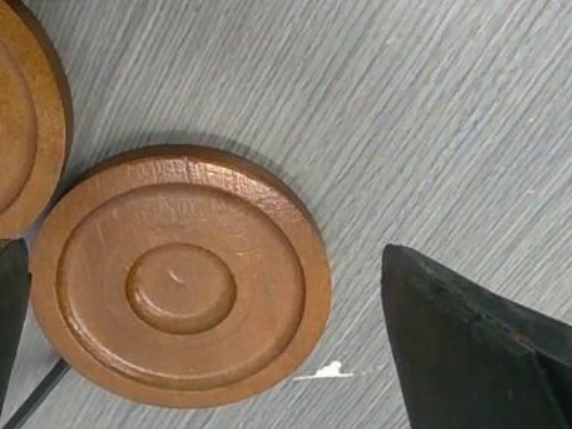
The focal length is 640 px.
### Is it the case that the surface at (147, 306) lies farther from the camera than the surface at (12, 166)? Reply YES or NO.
YES

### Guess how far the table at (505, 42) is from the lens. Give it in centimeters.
20.7 cm

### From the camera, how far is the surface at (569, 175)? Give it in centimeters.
23.1 cm

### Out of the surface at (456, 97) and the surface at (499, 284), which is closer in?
The surface at (456, 97)

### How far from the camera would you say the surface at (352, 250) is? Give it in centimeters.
24.1 cm

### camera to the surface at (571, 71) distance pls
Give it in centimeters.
21.3 cm

